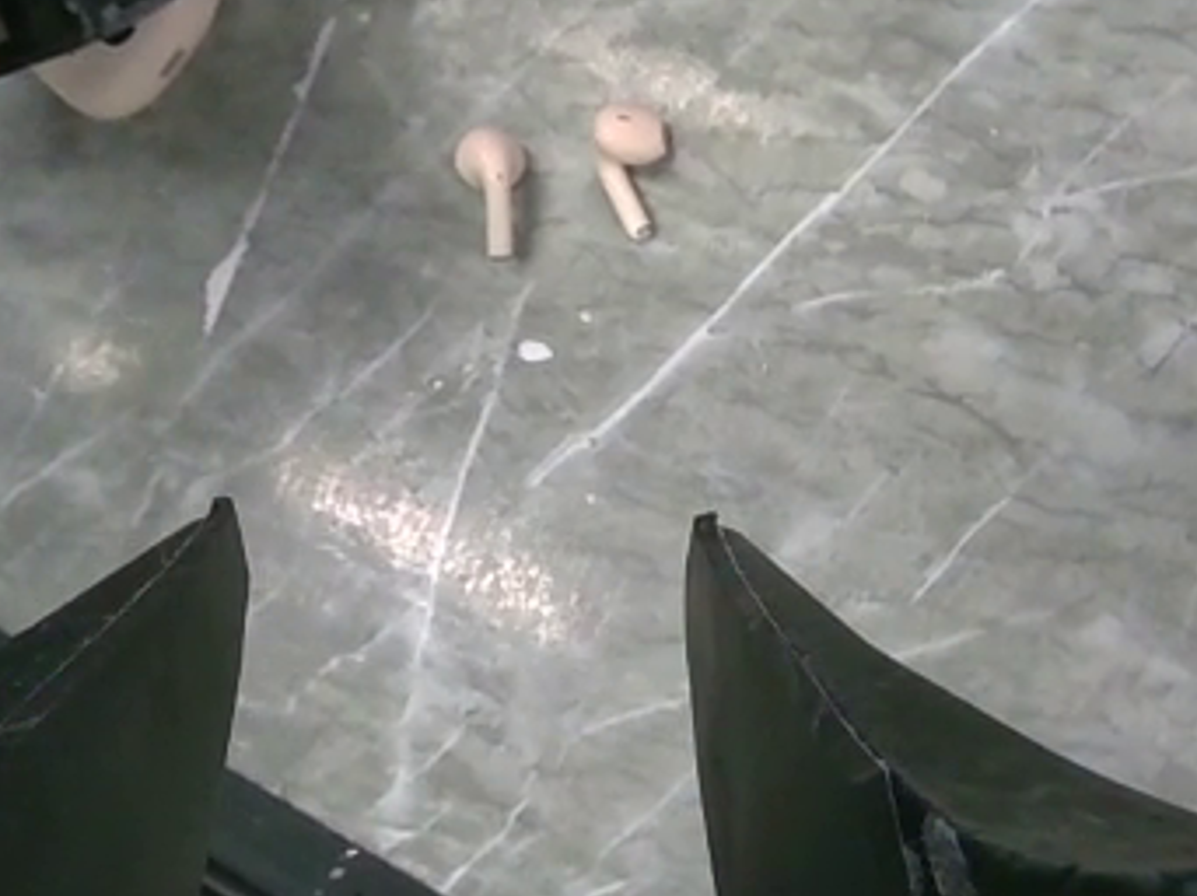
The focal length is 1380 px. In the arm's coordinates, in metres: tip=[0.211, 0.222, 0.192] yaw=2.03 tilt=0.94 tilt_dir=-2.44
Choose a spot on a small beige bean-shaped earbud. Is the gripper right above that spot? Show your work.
Small beige bean-shaped earbud: pixel (495, 162)
Going straight down, the gripper lands at: (744, 480)
Error right in the picture: about -0.056 m
Error up in the picture: about 0.074 m
Picture right, in the arm's axes = (cos(yaw), sin(yaw)) = (cos(2.03), sin(2.03)) = (-0.443, 0.896)
Picture up, in the arm's axes = (-sin(yaw), cos(yaw)) = (-0.896, -0.443)
Move = error right * picture right + error up * picture up = -0.056 * (-0.443, 0.896) + 0.074 * (-0.896, -0.443) = (-0.041, -0.083) m
Target = tip + move = (0.211, 0.222) + (-0.041, -0.083) = (0.170, 0.139) m
Length of the move = sqrt((-0.041)^2 + (-0.083)^2) = 0.093 m
Lined up (within 0.02 m)? 0.093 >= 0.02, so no
